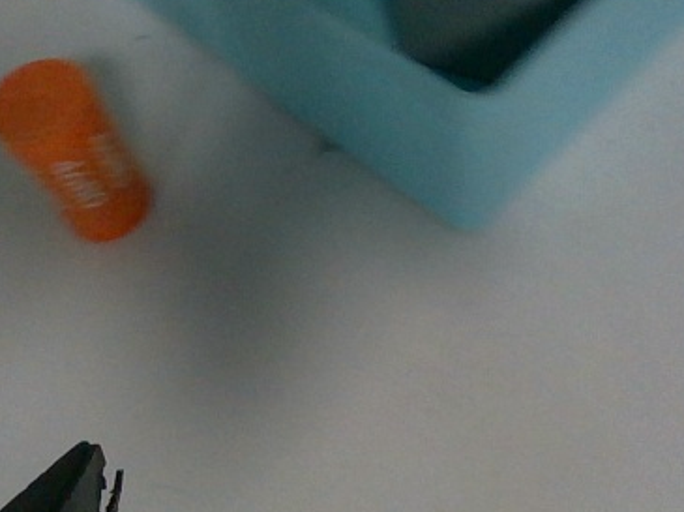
The camera is separated from the point at column 433, row 44 by 14.5 in.
Measured from the camera, the point at column 44, row 308 is 13.9 in away.
The estimated depth of the point at column 55, row 68 from the camera is 12.3 in.
Along the camera's viewing axis, the point at column 162, row 169 is 15.3 in out.
When the point at column 165, row 94 and the point at column 452, row 302 are compared by camera distance, the farther is the point at column 165, row 94.
The z-distance from the camera to the point at column 536, row 342 is 12.7 in.
